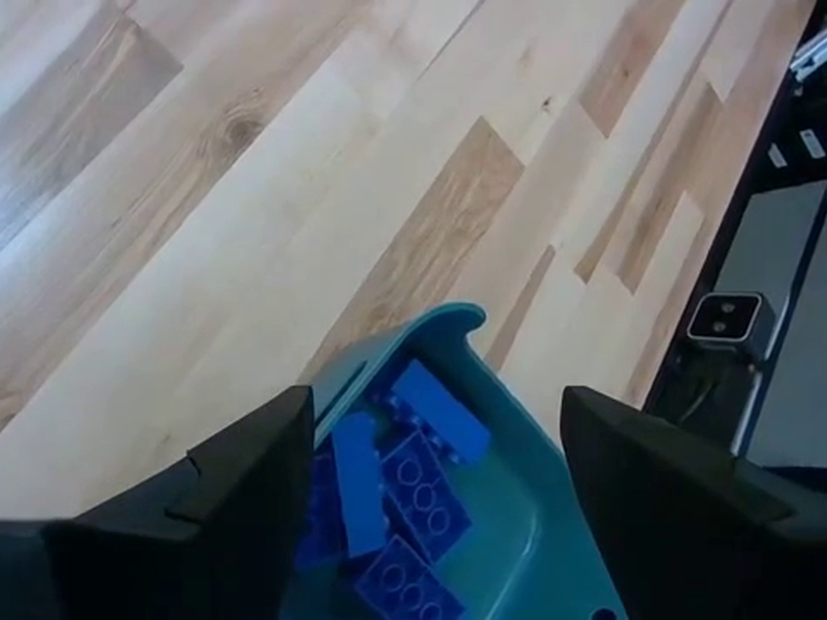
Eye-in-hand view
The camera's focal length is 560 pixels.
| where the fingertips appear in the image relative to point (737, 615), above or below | above |
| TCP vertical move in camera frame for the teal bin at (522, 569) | down |
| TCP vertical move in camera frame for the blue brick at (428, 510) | down |
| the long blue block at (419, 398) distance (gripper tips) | 6.3 inches |
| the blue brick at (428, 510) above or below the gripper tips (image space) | below |
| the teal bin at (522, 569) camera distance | 12.9 inches |
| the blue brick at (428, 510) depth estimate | 10.8 inches |
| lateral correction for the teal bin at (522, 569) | right |
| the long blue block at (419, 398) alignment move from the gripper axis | 0.3 inches right and 2.9 inches down |
